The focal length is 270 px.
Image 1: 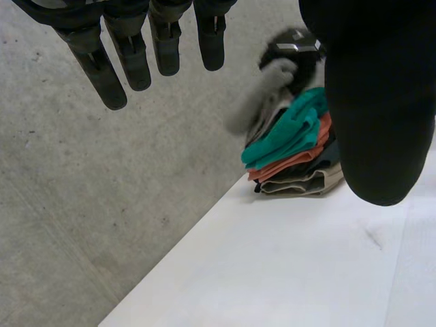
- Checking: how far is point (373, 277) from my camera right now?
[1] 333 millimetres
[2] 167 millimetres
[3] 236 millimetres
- [1]
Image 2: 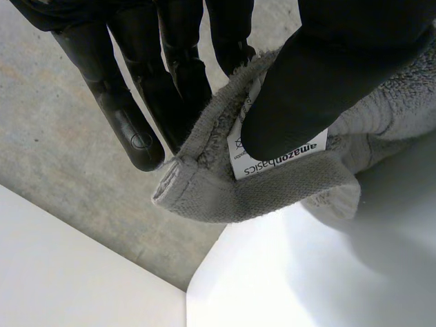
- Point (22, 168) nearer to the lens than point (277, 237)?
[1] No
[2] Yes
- [1]
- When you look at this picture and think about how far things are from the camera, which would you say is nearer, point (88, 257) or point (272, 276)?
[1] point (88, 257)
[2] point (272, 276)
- [2]
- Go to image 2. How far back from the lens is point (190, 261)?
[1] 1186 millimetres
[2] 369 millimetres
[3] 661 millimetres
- [3]
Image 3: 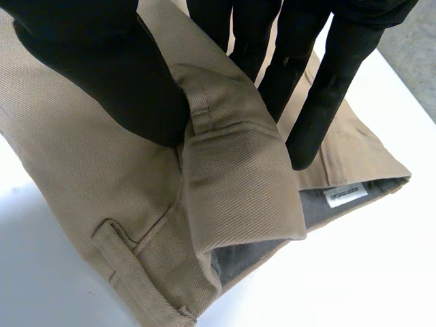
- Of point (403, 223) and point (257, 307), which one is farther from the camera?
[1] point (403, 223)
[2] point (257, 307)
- [1]
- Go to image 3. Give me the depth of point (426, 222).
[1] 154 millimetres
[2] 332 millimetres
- [2]
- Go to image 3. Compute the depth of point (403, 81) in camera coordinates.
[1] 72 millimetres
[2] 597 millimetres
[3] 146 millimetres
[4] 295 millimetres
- [2]
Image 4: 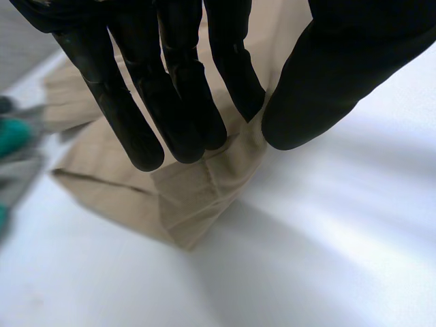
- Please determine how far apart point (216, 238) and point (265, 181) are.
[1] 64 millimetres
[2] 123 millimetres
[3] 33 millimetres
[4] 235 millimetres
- [1]
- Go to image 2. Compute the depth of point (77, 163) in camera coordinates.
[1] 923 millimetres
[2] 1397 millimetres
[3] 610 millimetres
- [3]
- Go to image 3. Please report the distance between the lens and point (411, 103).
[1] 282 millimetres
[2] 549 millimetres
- [2]
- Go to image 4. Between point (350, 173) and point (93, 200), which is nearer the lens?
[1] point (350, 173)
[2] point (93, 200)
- [1]
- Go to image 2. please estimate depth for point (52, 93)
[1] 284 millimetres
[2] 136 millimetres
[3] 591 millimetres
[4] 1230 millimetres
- [3]
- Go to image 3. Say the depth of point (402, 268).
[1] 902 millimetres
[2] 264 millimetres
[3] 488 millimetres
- [2]
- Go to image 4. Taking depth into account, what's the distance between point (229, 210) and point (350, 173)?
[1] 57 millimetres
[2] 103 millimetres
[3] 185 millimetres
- [2]
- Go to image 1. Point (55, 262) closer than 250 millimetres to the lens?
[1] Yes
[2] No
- [2]
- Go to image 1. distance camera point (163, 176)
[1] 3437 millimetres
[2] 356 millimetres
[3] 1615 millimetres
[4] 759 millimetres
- [4]
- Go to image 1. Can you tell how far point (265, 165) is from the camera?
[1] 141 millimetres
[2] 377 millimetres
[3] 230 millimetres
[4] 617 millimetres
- [4]
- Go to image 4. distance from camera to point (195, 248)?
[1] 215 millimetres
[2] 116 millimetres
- [1]
